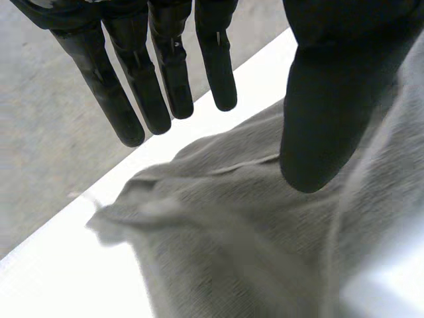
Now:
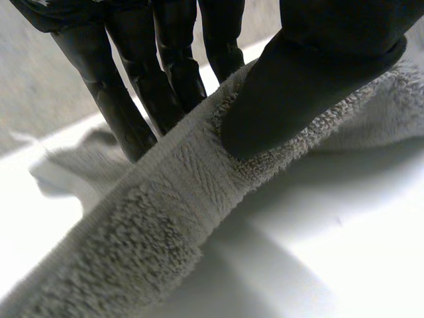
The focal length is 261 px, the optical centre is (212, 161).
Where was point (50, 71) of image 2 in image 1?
[83, 127]
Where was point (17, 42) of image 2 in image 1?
[53, 110]
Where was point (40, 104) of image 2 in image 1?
[82, 158]
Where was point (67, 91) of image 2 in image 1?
[101, 141]
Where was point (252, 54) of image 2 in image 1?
[261, 61]
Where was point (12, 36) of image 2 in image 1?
[49, 107]
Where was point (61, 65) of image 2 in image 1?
[92, 120]
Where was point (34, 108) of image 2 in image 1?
[77, 163]
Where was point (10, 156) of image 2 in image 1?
[68, 210]
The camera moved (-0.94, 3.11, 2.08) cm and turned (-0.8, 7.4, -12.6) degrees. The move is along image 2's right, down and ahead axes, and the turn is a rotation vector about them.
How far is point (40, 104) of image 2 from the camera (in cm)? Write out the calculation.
In image 1: (82, 158)
Lens distortion: small
Without the rotation = (82, 158) rotated by (0.8, -7.4, 12.6) degrees = (42, 120)
Shift in y = 120 - 104 = 16 px
Pixels from centre = 120 - 161 = -41 px
Depth = (focal length * move down - pixels from centre * move ahead) / shift = (261 * 3.11 - (-41) * 2.08) / 16 = (811.71 - (-85.28)) / 16 = 896.99 / 16 = 56.1 cm
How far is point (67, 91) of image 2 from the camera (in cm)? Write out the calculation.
In image 1: (101, 141)
Lens distortion: small
Without the rotation = (101, 141) rotated by (0.8, -7.4, 12.6) degrees = (67, 107)
Shift in y = 107 - 91 = 16 px
Pixels from centre = 107 - 161 = -54 px
Depth = (focal length * move down - pixels from centre * move ahead) / shift = (261 * 3.11 - (-54) * 2.08) / 16 = (811.71 - (-112.32)) / 16 = 924.03 / 16 = 57.8 cm
